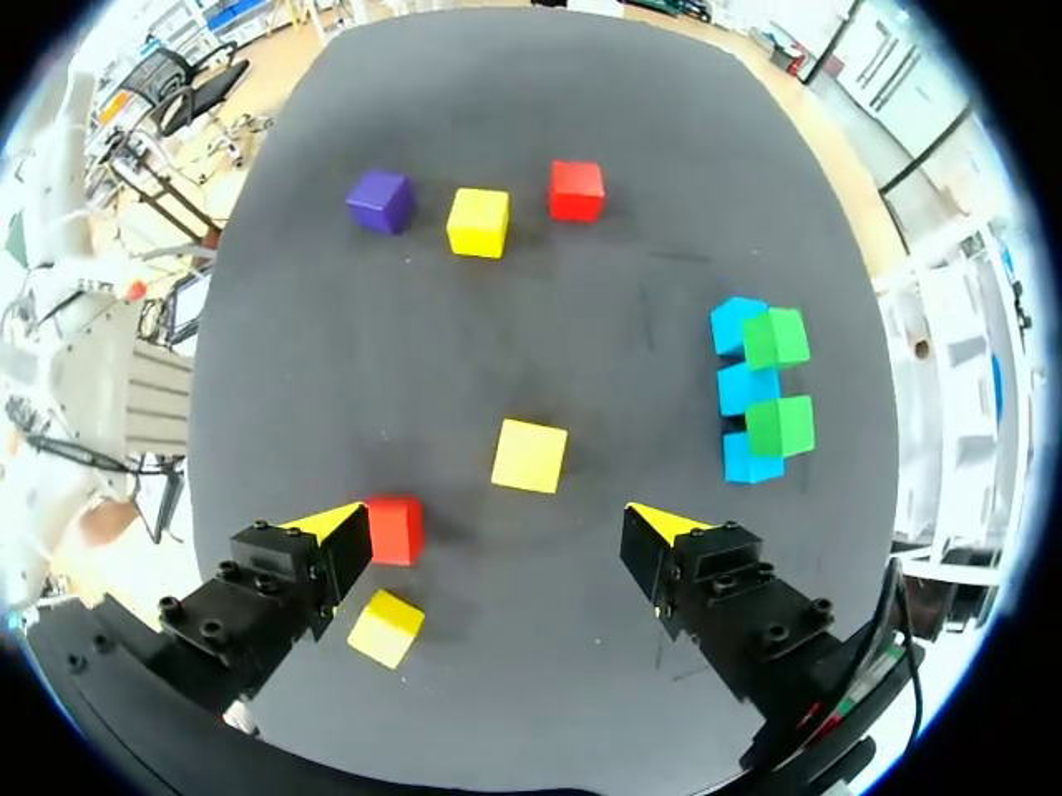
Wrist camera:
pixel of the red cube: <395, 528>
purple cube (x, y): <379, 199>
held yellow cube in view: False.
the yellow cube near <528, 456> width (mm): 30
